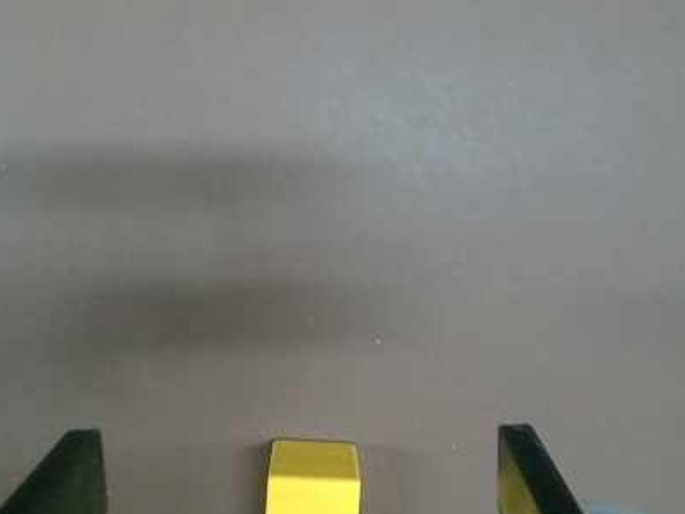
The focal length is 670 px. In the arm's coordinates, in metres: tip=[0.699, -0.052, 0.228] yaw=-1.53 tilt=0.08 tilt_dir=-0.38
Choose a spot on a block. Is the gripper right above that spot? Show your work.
Block: at (313, 509)
Where the gripper would land: (312, 277)
Error right in the image ≈ -0.001 m
Error up in the image ≈ -0.119 m
Image right, in the arm's axes = (cos(yaw), sin(yaw)) = (cos(-1.53), sin(-1.53)) = (0.041, -0.999)
Image up, in the arm's axes = (-sin(yaw), cos(yaw)) = (0.999, 0.041)
Move = error right × image right + error up × image up = -0.001 × (0.041, -0.999) + (-0.119) × (0.999, 0.041) = (-0.119, -0.004) m
Goal = tip + move = (0.699, -0.052) + (-0.119, -0.004) = (0.580, -0.056) m
Length of the move = √((-0.119)² + (-0.004)²) = 0.119 m
Lined up (within 0.02 m)? 0.119 ≥ 0.02, so no
